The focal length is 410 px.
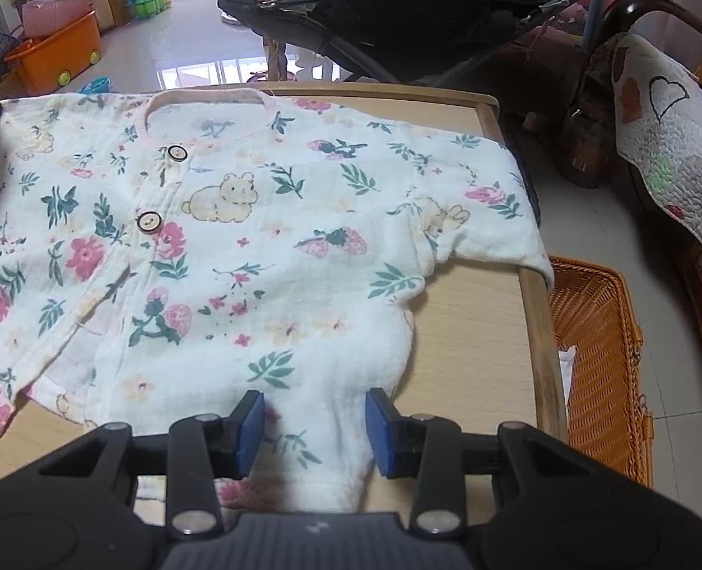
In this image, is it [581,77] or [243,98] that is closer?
[243,98]

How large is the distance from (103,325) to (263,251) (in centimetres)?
9.2

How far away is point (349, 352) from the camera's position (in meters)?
0.169

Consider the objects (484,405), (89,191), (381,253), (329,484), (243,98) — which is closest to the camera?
(329,484)

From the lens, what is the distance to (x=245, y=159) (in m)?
0.265

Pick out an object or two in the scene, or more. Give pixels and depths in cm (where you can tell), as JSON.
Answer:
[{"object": "wooden table", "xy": [479, 318], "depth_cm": 19.4}, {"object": "white baby shirt", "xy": [238, 239], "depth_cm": 21.6}, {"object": "orange wicker basket", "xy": [597, 351], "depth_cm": 57.7}, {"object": "quilt-covered seat", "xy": [687, 161]}]

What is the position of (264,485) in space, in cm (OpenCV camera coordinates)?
(-3.1, 7.3, 13.8)

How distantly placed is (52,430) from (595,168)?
46.52 inches

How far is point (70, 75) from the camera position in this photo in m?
1.566

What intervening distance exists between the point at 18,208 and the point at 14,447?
0.186m

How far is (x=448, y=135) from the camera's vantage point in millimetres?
280

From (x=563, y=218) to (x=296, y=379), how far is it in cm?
93.8

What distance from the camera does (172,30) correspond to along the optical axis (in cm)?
193.0

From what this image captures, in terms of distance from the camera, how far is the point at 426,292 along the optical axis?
20.2 cm

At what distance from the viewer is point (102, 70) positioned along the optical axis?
1.626 meters

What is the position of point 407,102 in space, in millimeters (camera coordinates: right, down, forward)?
(49, -153, 324)

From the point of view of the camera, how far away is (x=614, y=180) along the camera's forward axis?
1.007 m

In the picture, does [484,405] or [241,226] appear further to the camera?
[241,226]
